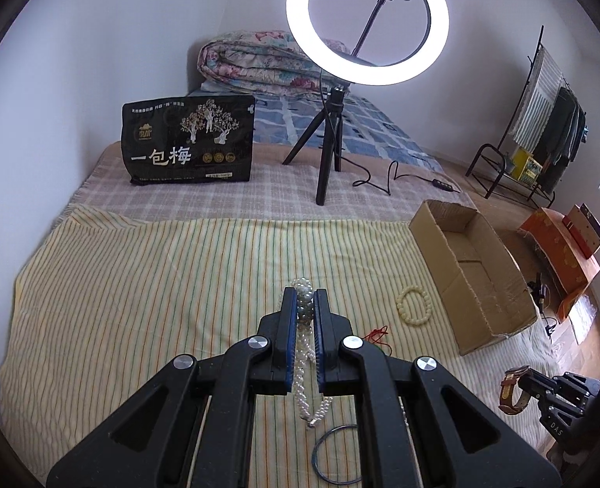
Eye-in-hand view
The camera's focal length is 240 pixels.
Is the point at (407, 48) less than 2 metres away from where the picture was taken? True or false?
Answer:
true
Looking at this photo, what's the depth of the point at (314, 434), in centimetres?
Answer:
Estimated at 17.3 centimetres.
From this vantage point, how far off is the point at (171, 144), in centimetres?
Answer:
Maybe 33.0 centimetres.
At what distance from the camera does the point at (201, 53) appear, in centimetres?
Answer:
Somewhere near 70.2 centimetres.
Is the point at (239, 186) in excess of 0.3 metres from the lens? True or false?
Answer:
true
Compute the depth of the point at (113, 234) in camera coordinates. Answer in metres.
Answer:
0.268 metres or so.
